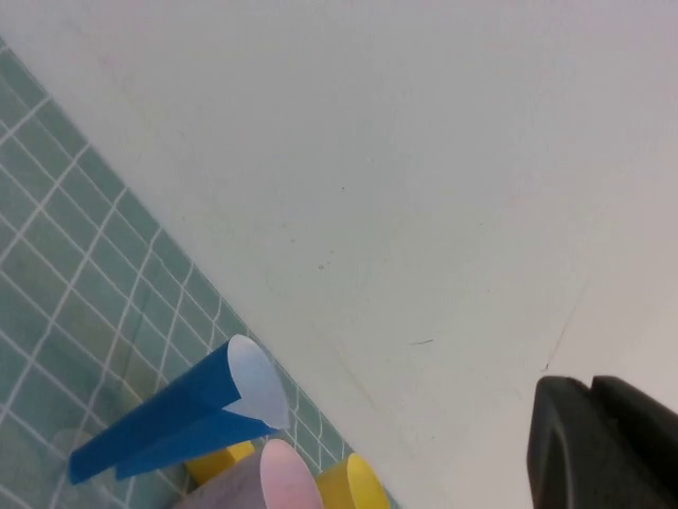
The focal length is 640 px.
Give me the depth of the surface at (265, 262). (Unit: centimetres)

about 64.1 centimetres

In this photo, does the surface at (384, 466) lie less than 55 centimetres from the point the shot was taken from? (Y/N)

N

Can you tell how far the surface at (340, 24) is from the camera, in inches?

about 21.0 inches

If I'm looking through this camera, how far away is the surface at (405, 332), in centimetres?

about 69.9 centimetres

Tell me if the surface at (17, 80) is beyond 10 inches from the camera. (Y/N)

Y

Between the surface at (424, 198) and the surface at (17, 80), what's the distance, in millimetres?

about 360 millimetres

